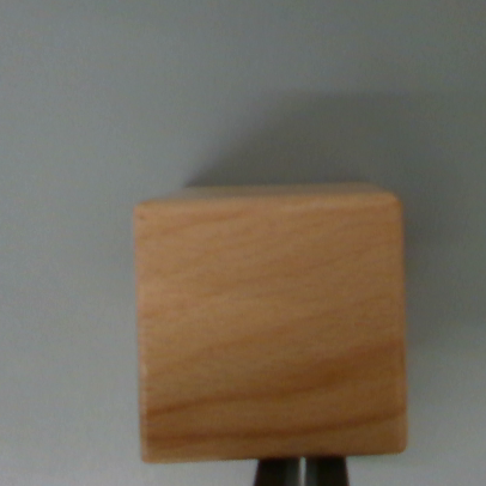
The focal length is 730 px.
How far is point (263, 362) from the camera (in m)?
0.113
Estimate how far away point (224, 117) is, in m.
0.157
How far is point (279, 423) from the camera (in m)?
0.114
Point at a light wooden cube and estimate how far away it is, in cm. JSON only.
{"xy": [271, 324], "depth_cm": 11.3}
